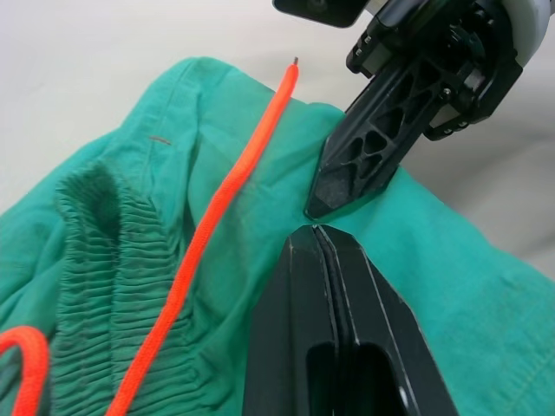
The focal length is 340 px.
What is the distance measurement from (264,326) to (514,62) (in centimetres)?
14.6

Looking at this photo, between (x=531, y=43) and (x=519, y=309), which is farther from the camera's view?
(x=531, y=43)

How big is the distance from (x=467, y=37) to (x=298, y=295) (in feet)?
0.418

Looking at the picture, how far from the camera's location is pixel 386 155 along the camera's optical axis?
0.419ft

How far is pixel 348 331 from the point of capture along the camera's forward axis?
0.191 feet

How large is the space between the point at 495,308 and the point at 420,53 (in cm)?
9.6

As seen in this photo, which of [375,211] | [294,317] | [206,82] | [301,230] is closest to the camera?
[294,317]

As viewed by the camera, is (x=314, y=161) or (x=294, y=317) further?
(x=314, y=161)

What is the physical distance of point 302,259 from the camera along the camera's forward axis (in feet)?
0.236

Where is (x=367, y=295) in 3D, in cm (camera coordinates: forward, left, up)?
(6.4, -1.7, -1.7)

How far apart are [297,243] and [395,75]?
8.9 centimetres

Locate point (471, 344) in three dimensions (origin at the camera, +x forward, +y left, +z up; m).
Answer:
(0.092, -0.053, -0.037)

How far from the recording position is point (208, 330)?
0.324 ft

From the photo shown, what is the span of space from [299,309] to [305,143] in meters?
0.086

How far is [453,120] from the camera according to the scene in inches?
5.79

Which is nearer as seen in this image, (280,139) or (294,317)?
(294,317)

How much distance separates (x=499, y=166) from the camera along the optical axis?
181 mm

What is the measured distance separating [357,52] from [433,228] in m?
0.080

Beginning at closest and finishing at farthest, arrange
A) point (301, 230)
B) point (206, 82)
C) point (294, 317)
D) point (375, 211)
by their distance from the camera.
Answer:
point (294, 317) < point (301, 230) < point (375, 211) < point (206, 82)

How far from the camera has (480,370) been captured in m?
0.088

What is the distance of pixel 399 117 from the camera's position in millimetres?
133

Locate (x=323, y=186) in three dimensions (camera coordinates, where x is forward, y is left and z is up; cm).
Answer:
(12.0, -1.6, 0.7)

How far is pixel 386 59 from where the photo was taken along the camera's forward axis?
13.6cm
